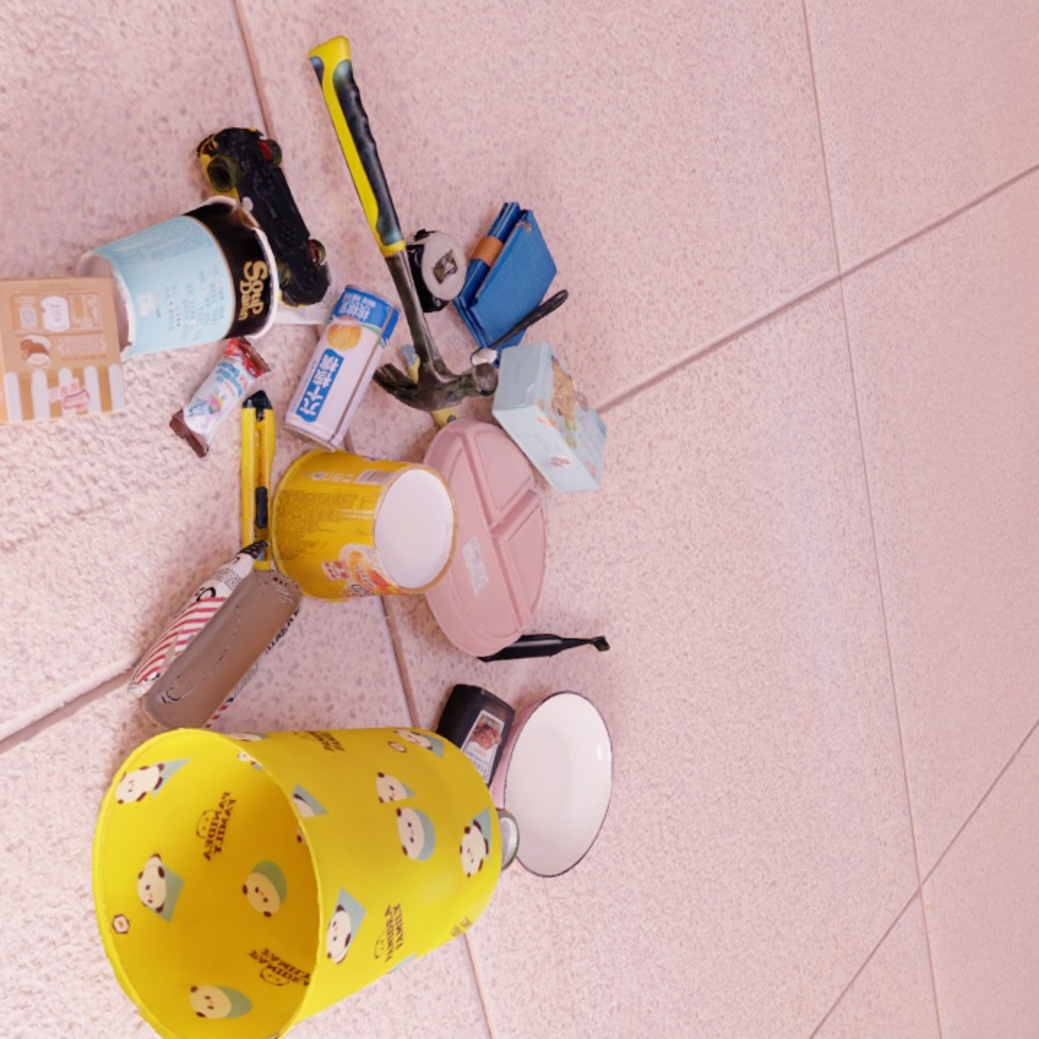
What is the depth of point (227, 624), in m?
0.999
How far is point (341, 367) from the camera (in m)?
1.092
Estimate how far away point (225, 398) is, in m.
1.043
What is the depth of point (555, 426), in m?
1.294
